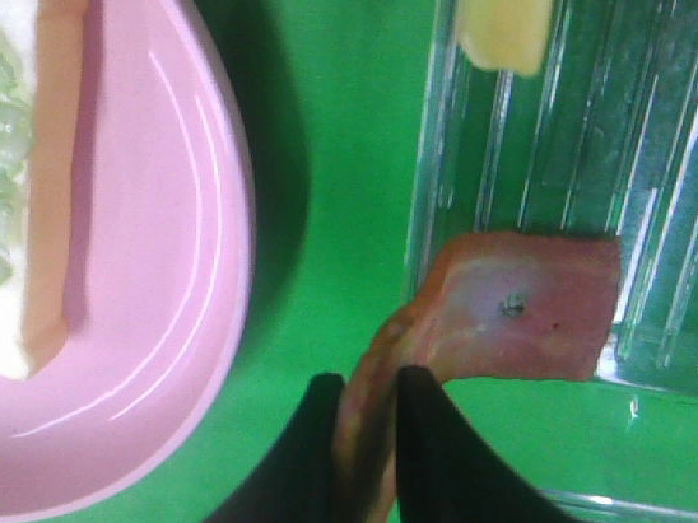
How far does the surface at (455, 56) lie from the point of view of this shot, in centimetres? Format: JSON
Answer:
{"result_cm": 15.7}
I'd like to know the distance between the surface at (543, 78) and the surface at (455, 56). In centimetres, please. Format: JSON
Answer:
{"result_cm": 2.2}
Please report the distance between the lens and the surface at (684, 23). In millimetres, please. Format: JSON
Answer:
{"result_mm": 148}
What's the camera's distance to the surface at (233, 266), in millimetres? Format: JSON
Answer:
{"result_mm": 162}
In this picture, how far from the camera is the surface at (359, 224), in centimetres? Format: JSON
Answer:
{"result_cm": 17.7}
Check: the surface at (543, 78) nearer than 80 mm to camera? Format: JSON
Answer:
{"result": false}
